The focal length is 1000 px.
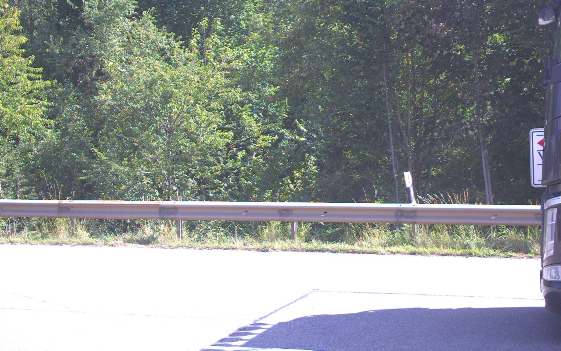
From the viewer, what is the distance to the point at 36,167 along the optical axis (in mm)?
27020

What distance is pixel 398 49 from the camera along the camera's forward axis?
20.0 metres

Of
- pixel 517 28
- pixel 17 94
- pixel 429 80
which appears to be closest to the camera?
pixel 517 28

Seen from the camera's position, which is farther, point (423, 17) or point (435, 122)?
point (435, 122)

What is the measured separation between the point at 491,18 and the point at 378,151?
3.49 meters

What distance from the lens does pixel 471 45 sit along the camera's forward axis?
2024 cm

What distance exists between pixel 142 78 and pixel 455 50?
7.99 metres

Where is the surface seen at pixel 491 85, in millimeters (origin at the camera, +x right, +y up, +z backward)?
(4263, 1723, -20027)

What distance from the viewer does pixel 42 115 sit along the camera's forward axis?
97.2ft

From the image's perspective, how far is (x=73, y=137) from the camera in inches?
1019

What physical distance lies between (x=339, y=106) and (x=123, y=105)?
19.3 ft

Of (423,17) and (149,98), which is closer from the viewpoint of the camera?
(423,17)

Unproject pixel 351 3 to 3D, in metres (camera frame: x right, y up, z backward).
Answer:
(1.44, 3.28, -19.71)

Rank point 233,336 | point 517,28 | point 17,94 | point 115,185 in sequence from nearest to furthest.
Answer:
point 233,336
point 517,28
point 115,185
point 17,94

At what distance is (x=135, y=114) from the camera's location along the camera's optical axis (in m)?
25.5

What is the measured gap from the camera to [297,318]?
9536mm

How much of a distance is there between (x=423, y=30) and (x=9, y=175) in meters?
10.0

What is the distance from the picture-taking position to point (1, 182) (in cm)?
2252

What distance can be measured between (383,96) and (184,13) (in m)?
14.9

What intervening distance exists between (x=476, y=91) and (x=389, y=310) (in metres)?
10.8

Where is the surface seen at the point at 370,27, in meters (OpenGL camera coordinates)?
(1.83, 2.86, -19.88)

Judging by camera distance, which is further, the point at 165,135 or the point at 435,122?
the point at 165,135

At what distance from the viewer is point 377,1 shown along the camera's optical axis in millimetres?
19322
